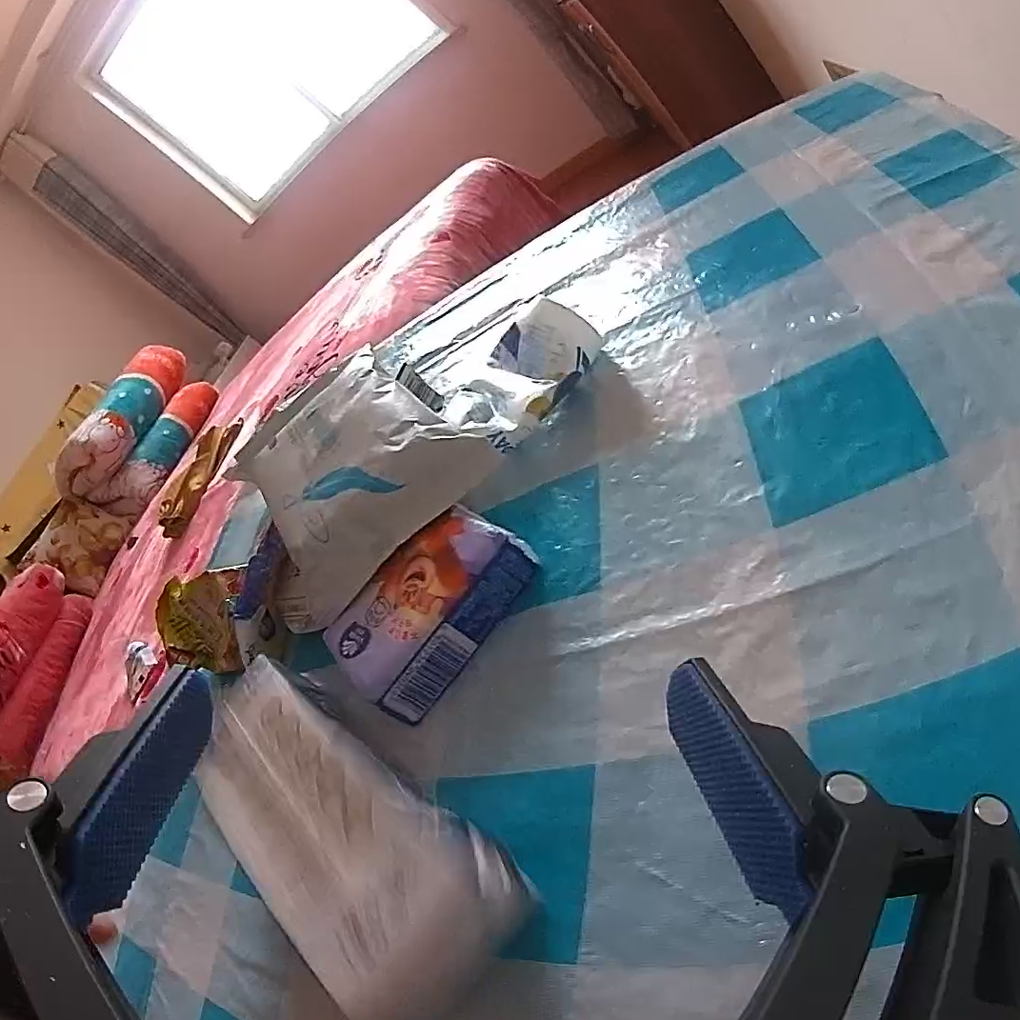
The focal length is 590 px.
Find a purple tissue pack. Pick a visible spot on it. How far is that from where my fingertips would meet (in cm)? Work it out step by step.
Where the fingertips would meet: at (450, 670), depth ≈ 12.9 cm
Purple tissue pack: at (430, 610), depth ≈ 18.9 cm
Forward = object depth - fingertip depth = 18.9 - 12.9 = 6.0 cm
Right of the fingertips ≈ -0.6 cm
Down from the fingertips ≈ -0.3 cm
Straight-line distance = sqrt(forward^2 + right^2 + down^2) = sqrt(6.0^2 + (-0.6)^2 + (-0.3)^2) = 6.0 cm
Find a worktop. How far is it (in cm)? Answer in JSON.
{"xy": [868, 410], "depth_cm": 13.9}
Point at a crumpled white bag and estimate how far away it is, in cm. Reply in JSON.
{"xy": [535, 363], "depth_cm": 24.3}
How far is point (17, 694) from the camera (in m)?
1.380
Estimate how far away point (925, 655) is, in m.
0.095
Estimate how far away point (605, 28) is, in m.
1.023
